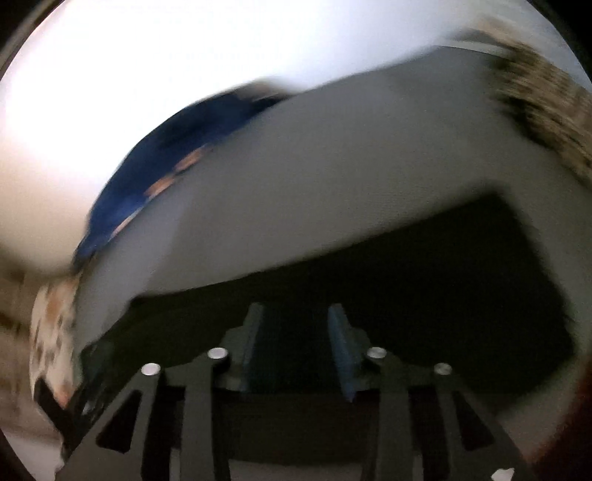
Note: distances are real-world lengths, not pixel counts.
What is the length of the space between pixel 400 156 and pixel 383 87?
0.17 m

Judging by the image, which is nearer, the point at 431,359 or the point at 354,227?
the point at 431,359

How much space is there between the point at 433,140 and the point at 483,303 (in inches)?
7.34

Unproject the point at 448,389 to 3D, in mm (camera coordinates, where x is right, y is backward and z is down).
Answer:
(53, -54, 47)

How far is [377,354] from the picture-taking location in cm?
7.7

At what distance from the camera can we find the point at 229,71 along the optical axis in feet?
1.07

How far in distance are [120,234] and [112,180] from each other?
162mm

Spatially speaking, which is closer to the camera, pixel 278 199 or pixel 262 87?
pixel 278 199

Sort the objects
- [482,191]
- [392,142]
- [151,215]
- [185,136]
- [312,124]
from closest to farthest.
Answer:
1. [482,191]
2. [392,142]
3. [312,124]
4. [185,136]
5. [151,215]

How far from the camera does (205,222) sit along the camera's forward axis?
1.028 ft

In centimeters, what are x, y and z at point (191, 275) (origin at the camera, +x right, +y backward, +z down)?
(-13.7, -28.5, 3.4)

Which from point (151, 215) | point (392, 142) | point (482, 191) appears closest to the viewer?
point (482, 191)

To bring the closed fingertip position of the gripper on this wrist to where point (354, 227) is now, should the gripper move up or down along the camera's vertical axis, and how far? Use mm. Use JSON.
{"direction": "up", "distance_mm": 57}

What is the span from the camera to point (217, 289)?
24.7 centimetres

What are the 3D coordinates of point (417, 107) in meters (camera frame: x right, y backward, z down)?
(0.171, -0.233, -0.196)

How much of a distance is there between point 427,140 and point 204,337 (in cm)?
31.8

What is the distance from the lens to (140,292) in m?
0.34

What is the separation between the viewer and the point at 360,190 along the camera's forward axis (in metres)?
0.22

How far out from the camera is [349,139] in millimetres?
256

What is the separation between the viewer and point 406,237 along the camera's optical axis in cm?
17.5

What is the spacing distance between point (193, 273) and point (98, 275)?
1.661 ft

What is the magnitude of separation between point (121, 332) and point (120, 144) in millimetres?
414

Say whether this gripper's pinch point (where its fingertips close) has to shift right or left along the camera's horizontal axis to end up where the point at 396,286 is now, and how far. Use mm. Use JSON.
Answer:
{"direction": "right", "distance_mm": 79}

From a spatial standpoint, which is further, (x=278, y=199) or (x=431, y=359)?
(x=278, y=199)

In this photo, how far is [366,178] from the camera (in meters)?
0.22

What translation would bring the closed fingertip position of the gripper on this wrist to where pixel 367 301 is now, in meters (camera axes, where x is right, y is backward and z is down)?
(0.057, -0.040, 0.003)

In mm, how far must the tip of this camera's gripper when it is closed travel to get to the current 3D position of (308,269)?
82
